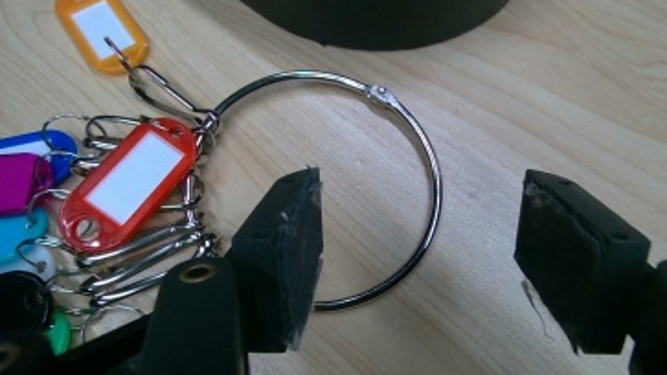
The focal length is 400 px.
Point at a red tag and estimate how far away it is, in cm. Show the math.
Position in the image: (113, 203)
Edge pixels: (103, 160), (153, 210)
Size in pixels = sqrt((153 - 103)**2 + (210 - 160)**2) = 71 px
True size ~ 2.2 cm
Depth = focal length * true size / size in pixels = 400 * 2.2 / 71 = 12.4 cm
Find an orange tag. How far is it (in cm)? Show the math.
Position in the image: (92, 15)
Edge pixels: (77, 45), (126, 9)
Size in pixels = sqrt((126 - 77)**2 + (45 - 9)**2) = 61 px
True size ~ 2.2 cm
Depth = focal length * true size / size in pixels = 400 * 2.2 / 61 = 14.4 cm
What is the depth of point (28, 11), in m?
0.154
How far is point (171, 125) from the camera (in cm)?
12.8
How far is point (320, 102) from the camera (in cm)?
15.1
